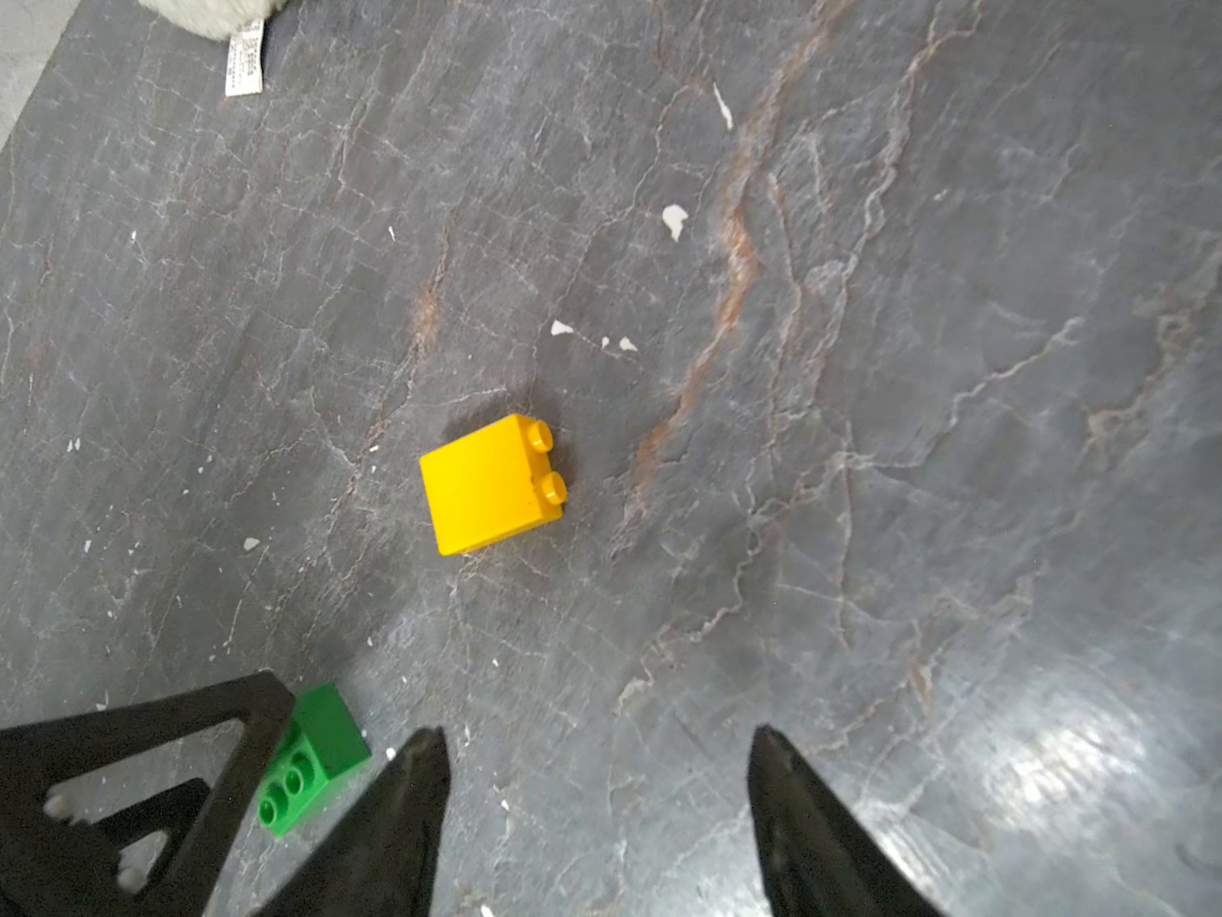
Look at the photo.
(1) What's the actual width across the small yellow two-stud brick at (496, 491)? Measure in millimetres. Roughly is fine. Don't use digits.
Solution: Forty-two millimetres
